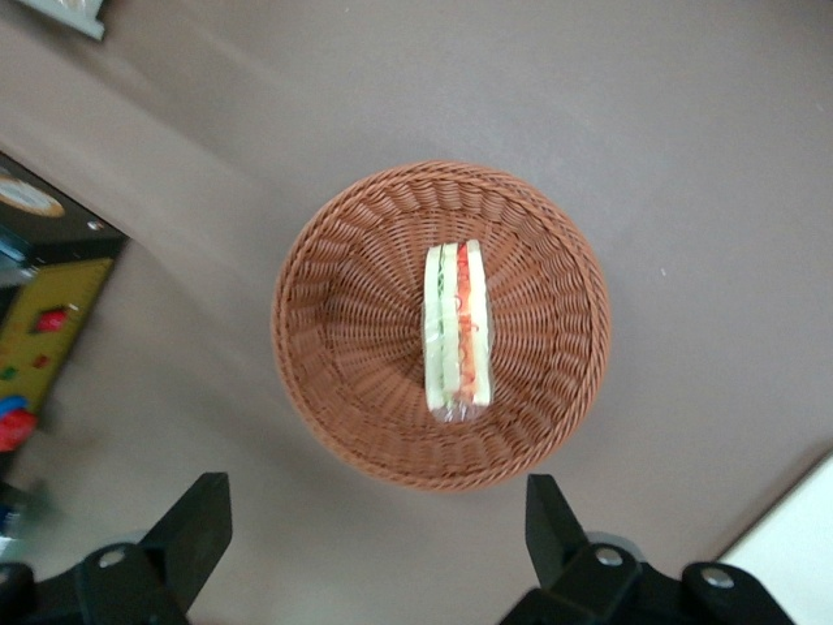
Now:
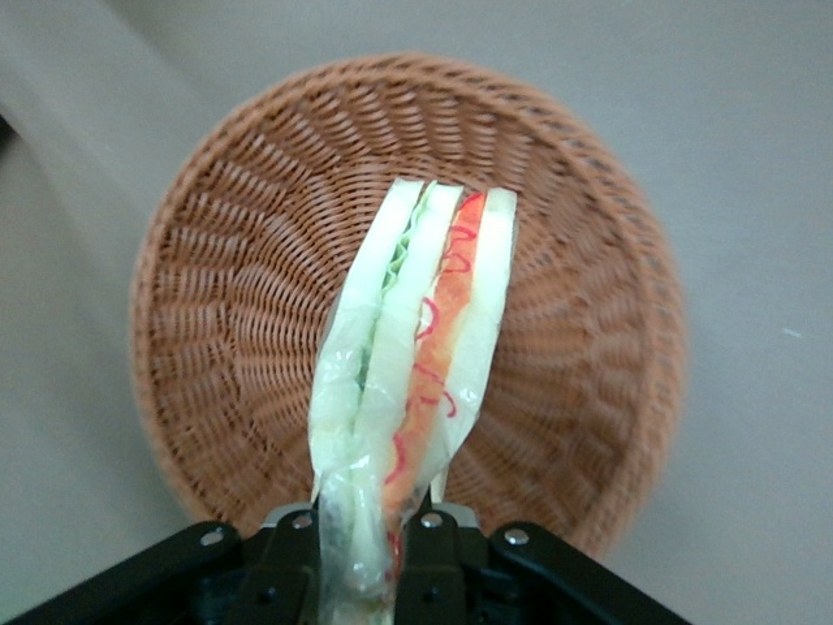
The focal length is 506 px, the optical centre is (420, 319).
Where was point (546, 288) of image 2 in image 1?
[524, 275]
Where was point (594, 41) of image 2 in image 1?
[523, 122]
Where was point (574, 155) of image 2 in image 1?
[530, 207]
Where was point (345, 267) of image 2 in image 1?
[399, 284]
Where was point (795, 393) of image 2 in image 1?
[669, 304]
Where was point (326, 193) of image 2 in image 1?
[377, 242]
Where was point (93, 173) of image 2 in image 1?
[199, 256]
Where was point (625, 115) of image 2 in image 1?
[550, 164]
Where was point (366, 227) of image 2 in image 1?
[408, 257]
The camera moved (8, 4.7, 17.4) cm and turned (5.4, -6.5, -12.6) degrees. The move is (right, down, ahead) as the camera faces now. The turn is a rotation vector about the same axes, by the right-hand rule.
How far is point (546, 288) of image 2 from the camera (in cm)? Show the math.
Same point in image 1: (524, 275)
Lens distortion: small
Corrected for the turn = (524, 275) rotated by (-5.4, 6.5, 12.6) degrees = (587, 353)
Disparity in y = 353 − 288 = 65 px
Pixels from centre = 353 − 319 = 34 px
Depth = (focal length × move down − pixels from centre × move ahead) / disparity = (506 × 4.7 − 34 × 17.4) / 65 = (2378.2 − 591.6) / 65 = 1786.6 / 65 = 27.5 cm
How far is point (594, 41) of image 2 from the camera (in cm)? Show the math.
Same point in image 1: (523, 122)
Lens distortion: small
Corrected for the turn = (523, 122) rotated by (-5.4, 6.5, 12.6) degrees = (616, 202)
Disparity in y = 202 − 41 = 161 px
Pixels from centre = 202 − 319 = -117 px
Depth = (focal length × move down − pixels from centre × move ahead) / disparity = (506 × 4.7 − (-117) × 17.4) / 161 = (2378.2 − (-2035.8)) / 161 = 4414 / 161 = 27.4 cm
